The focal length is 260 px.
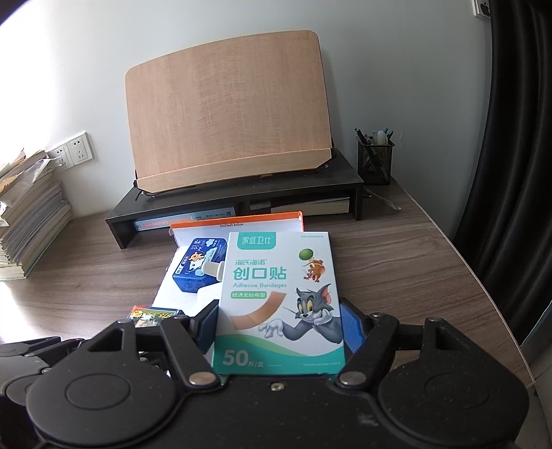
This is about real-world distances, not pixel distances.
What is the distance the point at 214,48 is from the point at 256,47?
0.079 meters

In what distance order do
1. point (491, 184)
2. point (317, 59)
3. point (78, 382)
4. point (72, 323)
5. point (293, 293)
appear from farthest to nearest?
1. point (491, 184)
2. point (317, 59)
3. point (72, 323)
4. point (293, 293)
5. point (78, 382)

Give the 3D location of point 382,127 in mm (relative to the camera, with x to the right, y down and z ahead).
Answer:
(256, -278, 546)

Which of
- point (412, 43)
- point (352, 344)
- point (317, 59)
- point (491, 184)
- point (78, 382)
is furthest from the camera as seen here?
point (491, 184)

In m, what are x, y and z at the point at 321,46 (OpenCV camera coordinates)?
(0.095, -0.423, 0.435)

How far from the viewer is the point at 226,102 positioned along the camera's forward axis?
408 millimetres

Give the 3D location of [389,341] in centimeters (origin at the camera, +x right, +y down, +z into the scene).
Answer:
(3.6, 3.1, 7.2)

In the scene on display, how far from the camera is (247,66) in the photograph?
0.381 meters

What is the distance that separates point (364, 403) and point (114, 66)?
2.379ft

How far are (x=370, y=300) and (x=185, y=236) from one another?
1.032 feet

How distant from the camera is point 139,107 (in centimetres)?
40.3

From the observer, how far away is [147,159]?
444mm

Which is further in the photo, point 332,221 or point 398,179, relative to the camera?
point 398,179

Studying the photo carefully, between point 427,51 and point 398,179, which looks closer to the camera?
point 427,51

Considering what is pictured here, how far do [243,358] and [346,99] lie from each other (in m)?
0.575

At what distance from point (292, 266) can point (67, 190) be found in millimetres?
828

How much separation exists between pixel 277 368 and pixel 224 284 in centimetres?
5.2

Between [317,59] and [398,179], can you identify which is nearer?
[317,59]

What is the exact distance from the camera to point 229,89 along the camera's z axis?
1.306 ft

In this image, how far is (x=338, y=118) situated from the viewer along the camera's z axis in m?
0.535

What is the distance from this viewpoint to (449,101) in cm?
48.9

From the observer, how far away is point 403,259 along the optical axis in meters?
0.355

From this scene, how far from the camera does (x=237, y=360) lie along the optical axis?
11.0 centimetres
